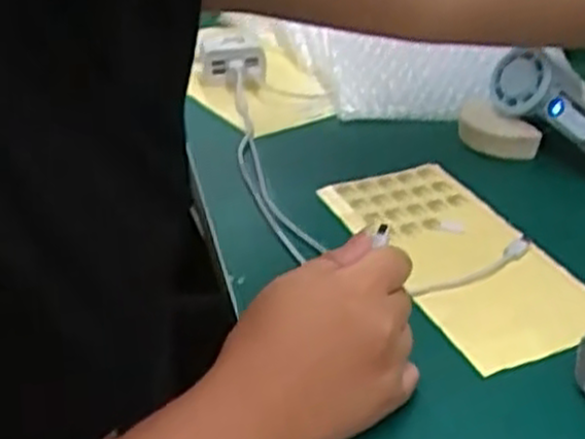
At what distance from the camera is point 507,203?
26.47 inches

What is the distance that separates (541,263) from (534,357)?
3.59 inches

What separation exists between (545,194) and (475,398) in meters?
0.288

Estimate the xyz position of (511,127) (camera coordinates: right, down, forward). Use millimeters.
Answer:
(177, -75, 662)

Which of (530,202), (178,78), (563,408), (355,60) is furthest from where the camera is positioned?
(355,60)

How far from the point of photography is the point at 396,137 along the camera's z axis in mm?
689

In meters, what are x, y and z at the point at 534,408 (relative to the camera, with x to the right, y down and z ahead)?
(0.121, 0.095, 0.409)

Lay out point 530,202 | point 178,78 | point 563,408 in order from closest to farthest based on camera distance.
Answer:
point 563,408
point 178,78
point 530,202

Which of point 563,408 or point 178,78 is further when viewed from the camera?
point 178,78

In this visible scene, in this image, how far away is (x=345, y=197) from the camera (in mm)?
595

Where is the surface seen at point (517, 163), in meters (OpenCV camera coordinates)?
(0.181, -0.045, 0.658)

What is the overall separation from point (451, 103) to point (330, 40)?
123 millimetres

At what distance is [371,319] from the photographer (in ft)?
1.243

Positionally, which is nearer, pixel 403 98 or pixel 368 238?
pixel 368 238

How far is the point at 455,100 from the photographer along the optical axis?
72.7 centimetres

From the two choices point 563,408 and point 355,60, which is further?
point 355,60

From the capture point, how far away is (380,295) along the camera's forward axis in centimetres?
38.7

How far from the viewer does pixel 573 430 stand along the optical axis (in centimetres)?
39.9

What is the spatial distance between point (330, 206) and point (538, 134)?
7.56 inches

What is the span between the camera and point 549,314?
0.478 meters

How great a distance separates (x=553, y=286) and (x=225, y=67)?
0.377 meters

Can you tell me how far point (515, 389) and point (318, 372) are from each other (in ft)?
0.394

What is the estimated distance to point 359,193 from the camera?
23.62 inches
